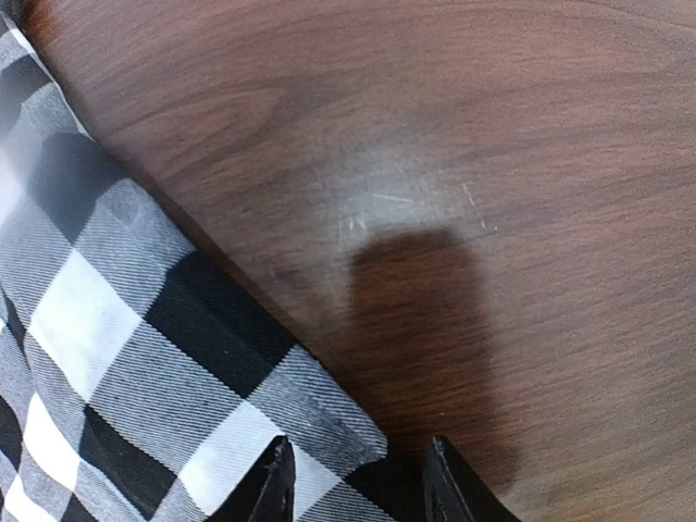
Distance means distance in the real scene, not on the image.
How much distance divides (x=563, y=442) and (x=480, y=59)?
123 millimetres

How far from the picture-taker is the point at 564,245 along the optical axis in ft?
0.312

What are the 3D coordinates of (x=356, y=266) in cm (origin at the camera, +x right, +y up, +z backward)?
(0.1, -0.2, -10.3)

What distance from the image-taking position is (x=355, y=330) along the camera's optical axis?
10.3cm

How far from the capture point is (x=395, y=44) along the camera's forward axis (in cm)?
10.3

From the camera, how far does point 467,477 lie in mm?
68

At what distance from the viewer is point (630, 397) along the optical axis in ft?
0.296

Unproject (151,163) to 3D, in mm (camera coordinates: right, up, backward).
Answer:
(-70, 33, -113)

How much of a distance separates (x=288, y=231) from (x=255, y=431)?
59 millimetres

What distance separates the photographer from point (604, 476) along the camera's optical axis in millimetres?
90

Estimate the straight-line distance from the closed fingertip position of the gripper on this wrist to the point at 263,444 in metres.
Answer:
0.027

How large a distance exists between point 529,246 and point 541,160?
2.6cm

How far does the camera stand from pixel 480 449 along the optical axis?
97mm

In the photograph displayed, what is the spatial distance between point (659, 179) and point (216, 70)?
154 millimetres

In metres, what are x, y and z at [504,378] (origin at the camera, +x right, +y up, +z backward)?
(0.043, -0.035, -0.097)

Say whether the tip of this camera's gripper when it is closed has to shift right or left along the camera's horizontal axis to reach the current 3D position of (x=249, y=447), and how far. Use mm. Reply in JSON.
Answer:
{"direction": "left", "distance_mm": 32}

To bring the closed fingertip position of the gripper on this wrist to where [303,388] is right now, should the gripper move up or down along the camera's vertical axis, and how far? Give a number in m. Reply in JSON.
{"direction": "up", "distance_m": 0.019}

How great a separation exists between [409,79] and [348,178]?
3.6 cm

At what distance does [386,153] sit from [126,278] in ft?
0.288

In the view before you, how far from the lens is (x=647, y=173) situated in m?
0.091

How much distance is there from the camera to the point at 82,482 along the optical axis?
0.108 metres

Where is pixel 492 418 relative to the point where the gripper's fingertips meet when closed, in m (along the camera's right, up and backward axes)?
(0.039, 0.008, -0.005)
